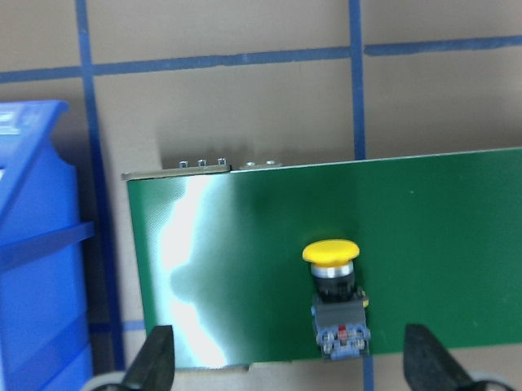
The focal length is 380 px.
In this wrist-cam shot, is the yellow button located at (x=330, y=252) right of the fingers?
Yep
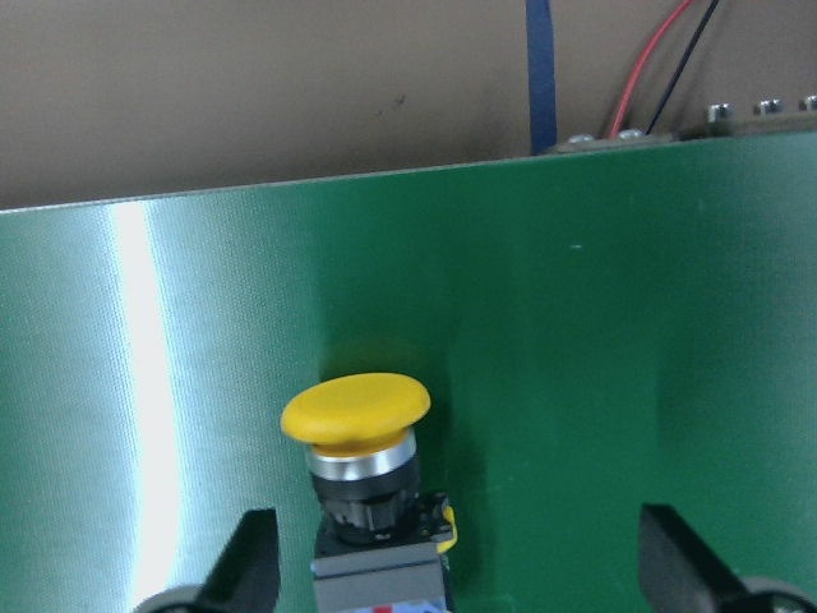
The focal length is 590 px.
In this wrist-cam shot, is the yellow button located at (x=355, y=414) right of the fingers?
Nope
